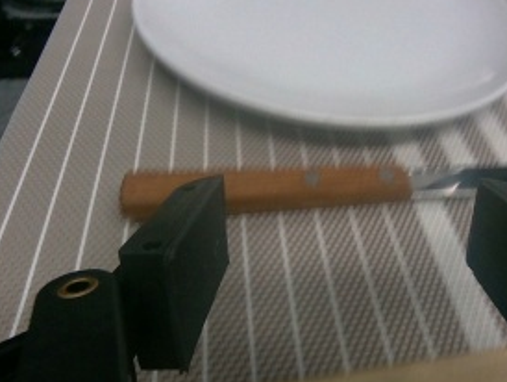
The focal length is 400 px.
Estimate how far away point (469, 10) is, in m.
0.235
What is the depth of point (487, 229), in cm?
9.3
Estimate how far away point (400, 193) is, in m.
0.145
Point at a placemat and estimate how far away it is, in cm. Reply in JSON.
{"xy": [352, 295], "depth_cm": 12.6}
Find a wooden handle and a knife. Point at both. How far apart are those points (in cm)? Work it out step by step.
Wooden handle: at (261, 190), depth ≈ 13.5 cm
Knife: at (289, 188), depth ≈ 13.7 cm
Offset across the image ≈ 0.9 cm
Depth offset = 13.7 - 13.5 = 0.2 cm
Distance = sqrt(offset across the image^2 + depth offset^2) = sqrt(0.9^2 + 0.2^2) = 0.9 cm
